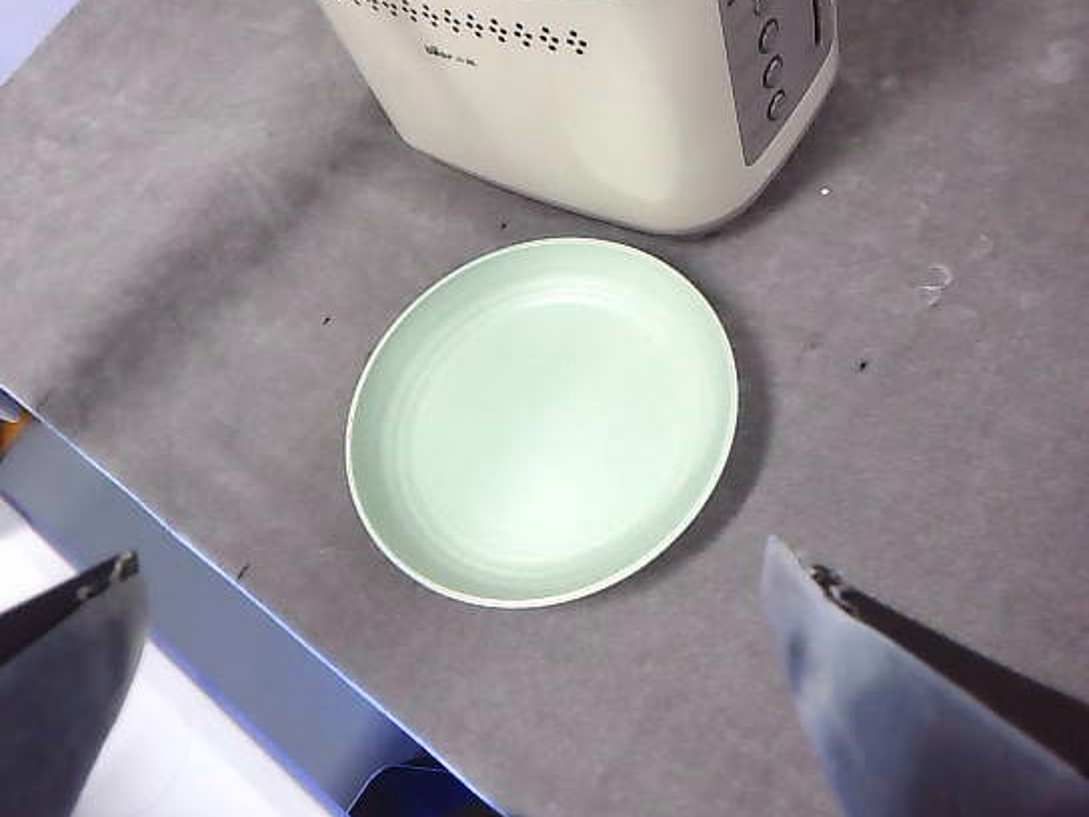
I'd like to know the width of the plate. Answer in inches.
7.7 in

How far is the plate from me, looking through this camera? Answer in inches.
17.9 in

